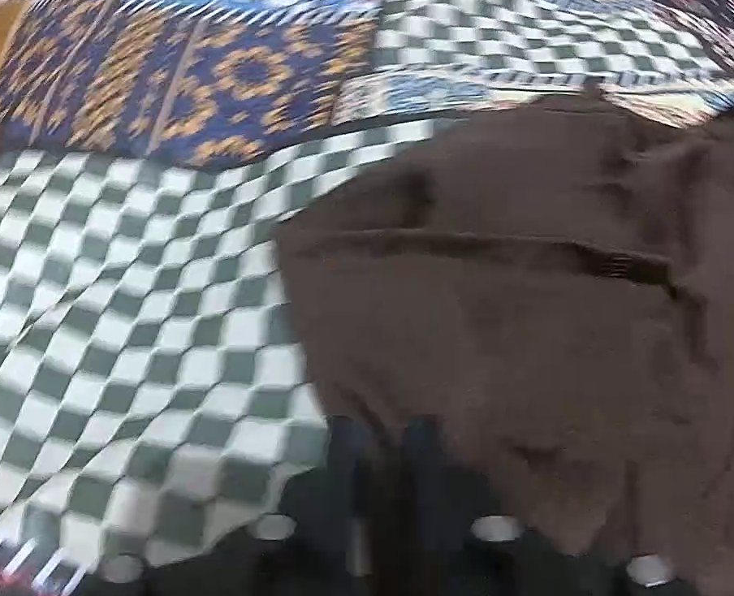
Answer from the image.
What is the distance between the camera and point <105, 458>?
13.1 cm
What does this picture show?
A dark brown piece of cloth lies on a patterned cover with checkered and floral sections, with dark gripper parts at the bottom edge.
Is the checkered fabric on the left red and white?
No, it's green and white.
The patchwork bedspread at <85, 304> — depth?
18.3 cm
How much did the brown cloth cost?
I can't tell its price from the photo.
